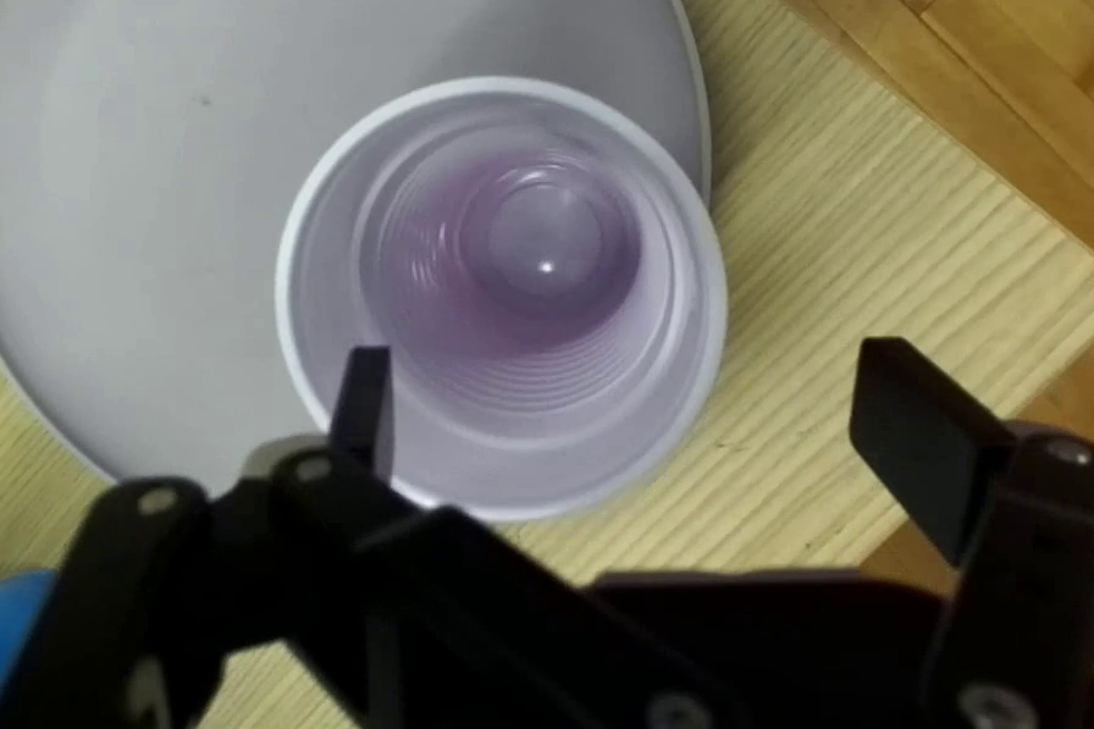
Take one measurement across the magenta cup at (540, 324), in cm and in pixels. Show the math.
Actual size ≈ 9.1 cm
Endpoints: (325, 156), (681, 435)
Apparent size = √((681 - 325)² + (435 - 156)²) = 452 px
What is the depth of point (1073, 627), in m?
0.08
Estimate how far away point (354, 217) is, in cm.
20.3
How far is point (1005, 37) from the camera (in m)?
0.92
